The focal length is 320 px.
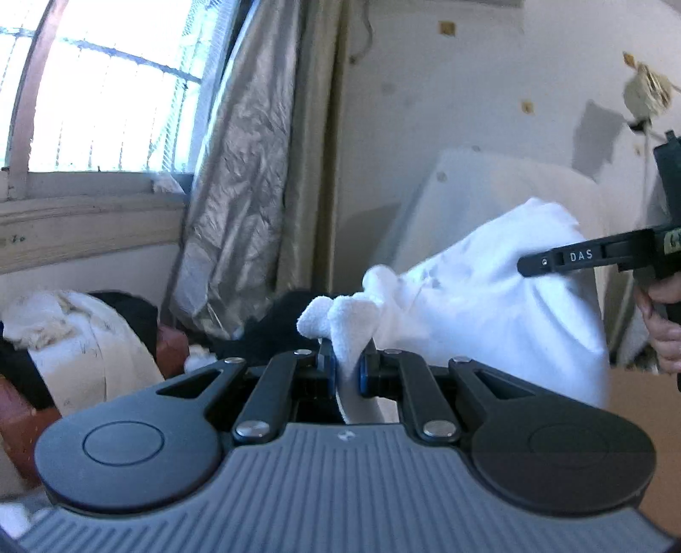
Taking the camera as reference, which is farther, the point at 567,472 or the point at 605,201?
the point at 605,201

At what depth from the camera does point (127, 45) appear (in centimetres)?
59.7

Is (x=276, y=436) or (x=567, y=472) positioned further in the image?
(x=276, y=436)

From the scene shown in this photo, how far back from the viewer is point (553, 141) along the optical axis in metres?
1.06

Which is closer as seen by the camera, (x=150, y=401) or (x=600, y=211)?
(x=150, y=401)

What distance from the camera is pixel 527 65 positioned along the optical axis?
1.03 meters

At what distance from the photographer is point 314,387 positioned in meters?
0.10

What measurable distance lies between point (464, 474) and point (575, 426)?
31 mm

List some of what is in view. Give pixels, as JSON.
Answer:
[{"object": "white garment", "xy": [489, 297]}]

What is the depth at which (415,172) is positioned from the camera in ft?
4.39

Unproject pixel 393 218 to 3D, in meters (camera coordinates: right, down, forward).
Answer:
(0.212, -0.253, 1.383)

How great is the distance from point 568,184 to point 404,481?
1088 mm

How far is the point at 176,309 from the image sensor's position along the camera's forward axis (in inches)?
37.38

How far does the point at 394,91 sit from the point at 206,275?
1.17 m

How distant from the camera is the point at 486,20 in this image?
105.6 cm

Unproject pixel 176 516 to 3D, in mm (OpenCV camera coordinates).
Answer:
(-28, 40, 35)

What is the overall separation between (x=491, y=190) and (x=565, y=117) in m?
0.64

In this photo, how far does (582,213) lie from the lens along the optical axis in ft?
2.56
